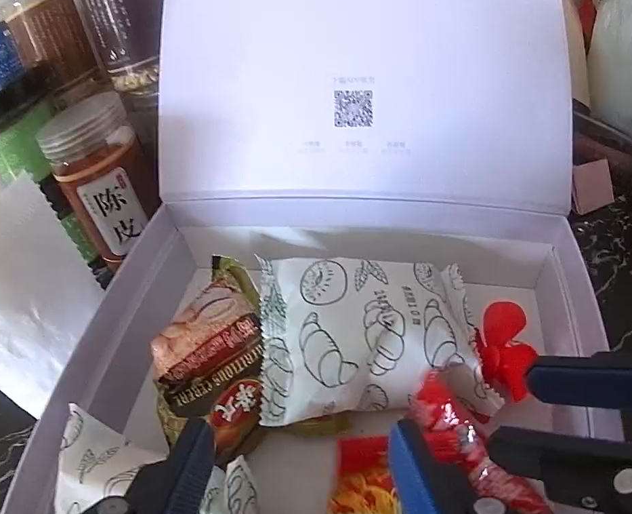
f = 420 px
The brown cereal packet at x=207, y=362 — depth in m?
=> 0.171 meters.
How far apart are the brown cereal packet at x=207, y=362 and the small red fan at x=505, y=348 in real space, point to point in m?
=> 0.129 meters.
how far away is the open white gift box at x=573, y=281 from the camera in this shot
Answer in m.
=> 0.167 meters.
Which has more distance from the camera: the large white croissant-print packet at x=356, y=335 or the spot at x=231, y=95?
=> The spot at x=231, y=95.
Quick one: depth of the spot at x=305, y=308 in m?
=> 0.164 meters.
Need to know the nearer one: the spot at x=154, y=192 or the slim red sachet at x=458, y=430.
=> The slim red sachet at x=458, y=430.
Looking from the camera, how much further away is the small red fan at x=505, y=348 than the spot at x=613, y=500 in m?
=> 0.098 meters.
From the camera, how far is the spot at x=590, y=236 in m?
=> 0.252 meters.
